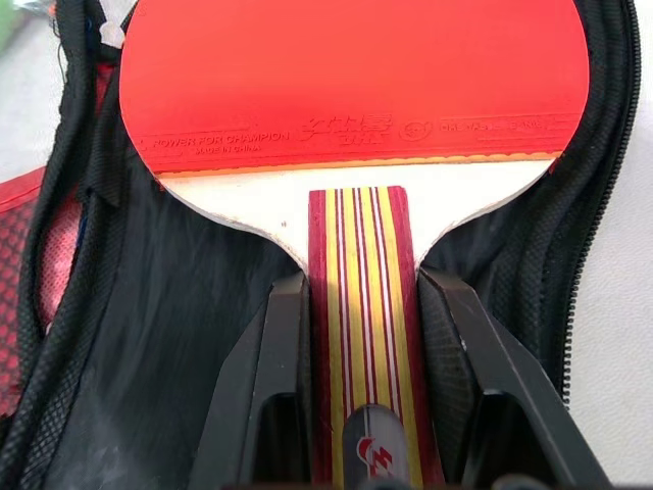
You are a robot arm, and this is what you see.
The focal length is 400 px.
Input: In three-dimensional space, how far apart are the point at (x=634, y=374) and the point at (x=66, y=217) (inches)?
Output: 6.5 inches.
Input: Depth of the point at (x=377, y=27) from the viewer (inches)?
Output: 4.7 inches.
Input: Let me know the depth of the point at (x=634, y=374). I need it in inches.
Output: 3.9 inches.
